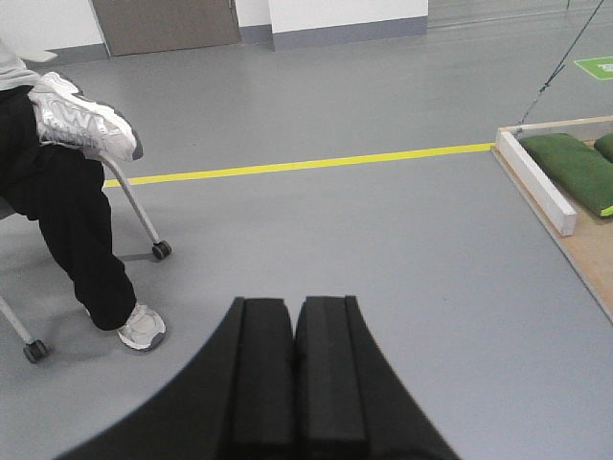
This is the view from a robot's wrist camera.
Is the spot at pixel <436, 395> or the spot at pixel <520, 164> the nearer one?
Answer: the spot at pixel <436, 395>
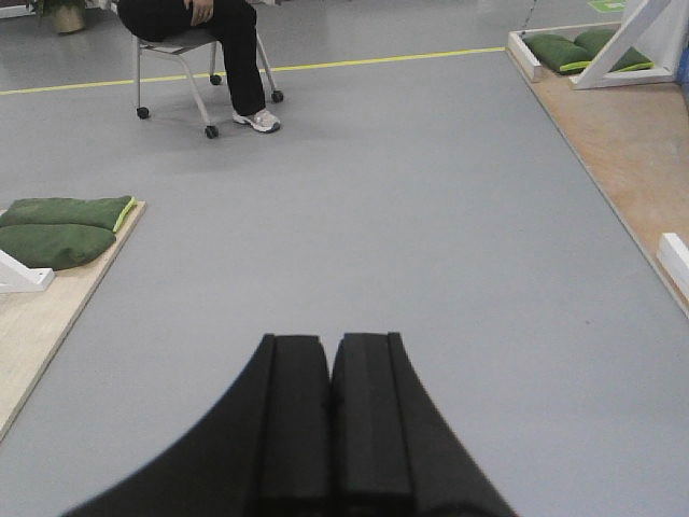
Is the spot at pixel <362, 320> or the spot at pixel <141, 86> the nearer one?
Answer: the spot at pixel <362, 320>
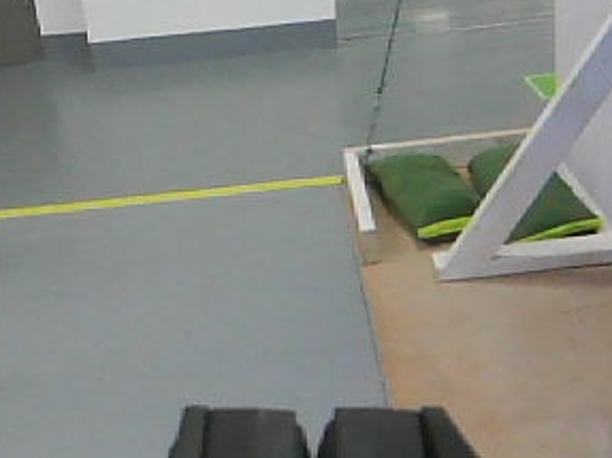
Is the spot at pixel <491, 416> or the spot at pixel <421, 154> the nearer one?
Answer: the spot at pixel <491, 416>
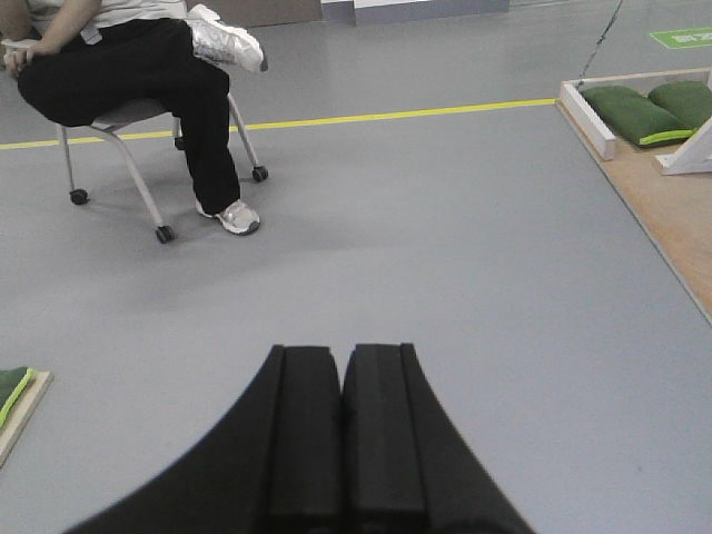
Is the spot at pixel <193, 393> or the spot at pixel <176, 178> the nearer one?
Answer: the spot at pixel <193, 393>
